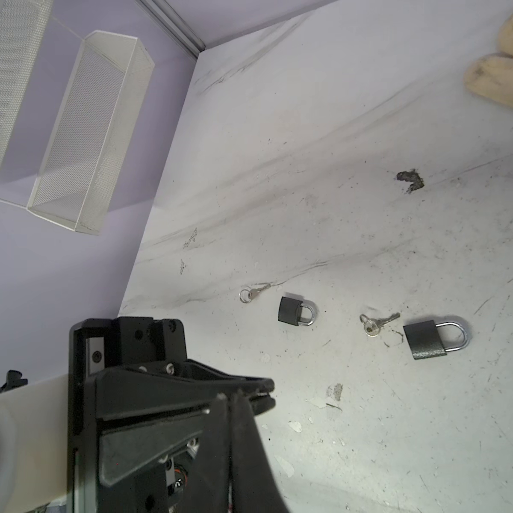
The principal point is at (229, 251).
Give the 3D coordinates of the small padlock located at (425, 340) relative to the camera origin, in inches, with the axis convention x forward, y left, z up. [11.1, -7.6, -3.4]
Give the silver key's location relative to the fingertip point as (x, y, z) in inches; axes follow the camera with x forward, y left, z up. [9.0, -6.5, -1.2]
